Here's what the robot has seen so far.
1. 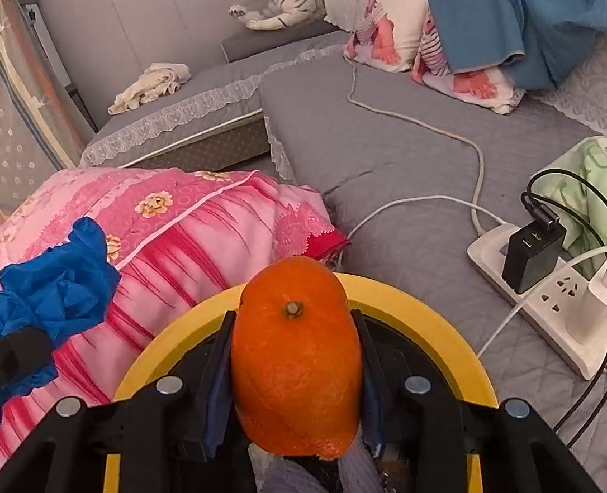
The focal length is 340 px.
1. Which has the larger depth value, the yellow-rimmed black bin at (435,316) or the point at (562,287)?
The point at (562,287)
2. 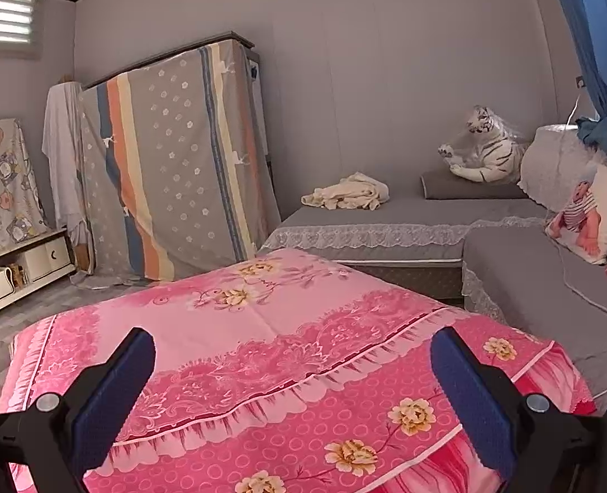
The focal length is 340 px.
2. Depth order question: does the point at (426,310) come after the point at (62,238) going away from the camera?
No
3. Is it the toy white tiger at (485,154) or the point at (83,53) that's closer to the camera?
The toy white tiger at (485,154)
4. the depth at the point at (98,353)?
48.5 cm
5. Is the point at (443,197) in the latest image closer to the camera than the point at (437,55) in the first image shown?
No
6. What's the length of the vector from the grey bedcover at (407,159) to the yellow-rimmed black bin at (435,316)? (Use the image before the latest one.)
40.4 cm
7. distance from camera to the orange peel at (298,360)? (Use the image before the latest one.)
8.2 cm
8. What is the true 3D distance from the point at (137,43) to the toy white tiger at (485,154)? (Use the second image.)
307.6 cm
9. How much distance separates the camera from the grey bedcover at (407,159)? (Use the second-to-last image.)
55.2 cm
